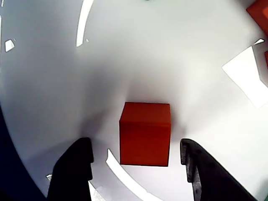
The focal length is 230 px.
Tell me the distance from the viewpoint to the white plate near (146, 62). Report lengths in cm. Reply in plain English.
In this image, the depth of the white plate near (146, 62) is roughly 9.7 centimeters.
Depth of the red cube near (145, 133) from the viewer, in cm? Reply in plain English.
The estimated depth of the red cube near (145, 133) from the camera is 8.9 centimeters.
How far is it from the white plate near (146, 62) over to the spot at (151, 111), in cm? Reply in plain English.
The white plate near (146, 62) and the spot at (151, 111) are 2.1 centimeters apart.
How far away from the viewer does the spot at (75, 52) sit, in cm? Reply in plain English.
Relative to the camera, the spot at (75, 52) sits at a depth of 9.6 centimeters.
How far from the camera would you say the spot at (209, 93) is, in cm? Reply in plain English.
Seen from the camera, the spot at (209, 93) lies at a depth of 10.1 centimeters.
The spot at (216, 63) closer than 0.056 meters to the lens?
no
